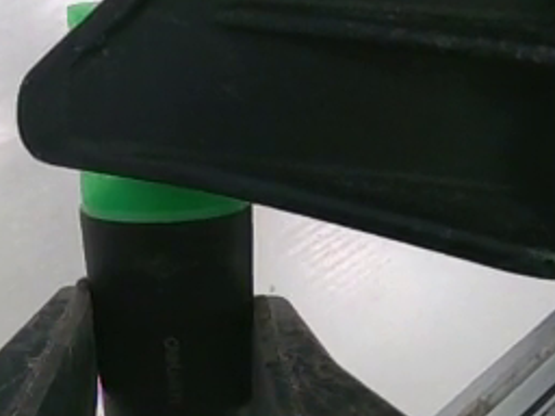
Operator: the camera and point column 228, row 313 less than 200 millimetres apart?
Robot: Yes
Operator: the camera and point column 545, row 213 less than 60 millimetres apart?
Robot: No
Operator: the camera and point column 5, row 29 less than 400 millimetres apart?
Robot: Yes
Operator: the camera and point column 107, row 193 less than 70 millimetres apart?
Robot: No
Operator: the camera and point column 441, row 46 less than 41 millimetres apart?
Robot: No
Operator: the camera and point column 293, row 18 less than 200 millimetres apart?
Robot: Yes
